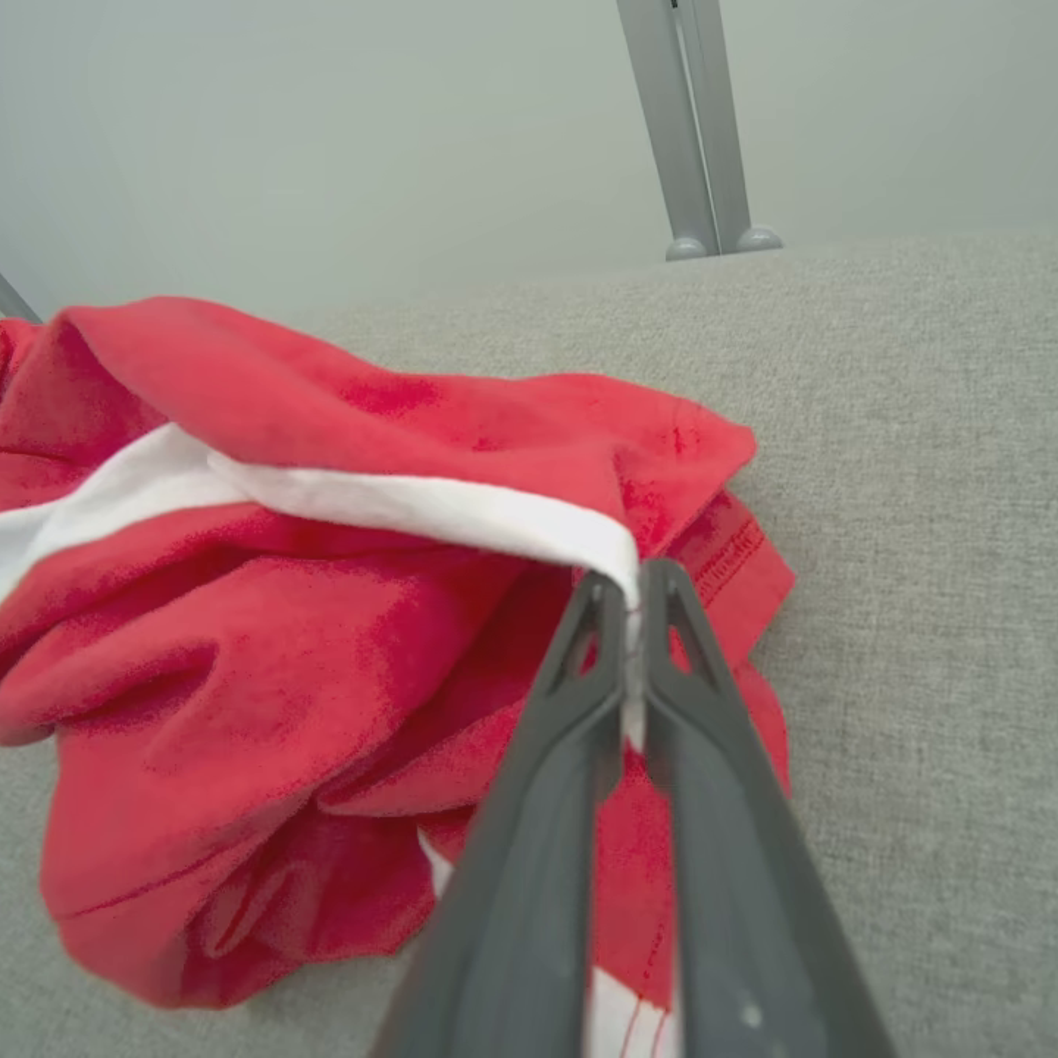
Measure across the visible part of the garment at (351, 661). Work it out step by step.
True span ≈ 13.0 cm
Opposite edges: (343, 957), (361, 362)
Span in the image = √((361 - 343)² + (957 - 362)²) = 595 px
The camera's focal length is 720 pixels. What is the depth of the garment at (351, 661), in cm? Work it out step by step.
Distance = focal length · true span / span in the image = 720 · 13.0 / 595 = 15.7 cm
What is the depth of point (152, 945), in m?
0.121
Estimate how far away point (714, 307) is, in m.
0.306
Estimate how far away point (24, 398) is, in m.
0.172
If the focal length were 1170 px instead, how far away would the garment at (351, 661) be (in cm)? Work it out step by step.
Distance = focal length · true span / span in the image = 1170 · 13.0 / 595 = 25.6 cm
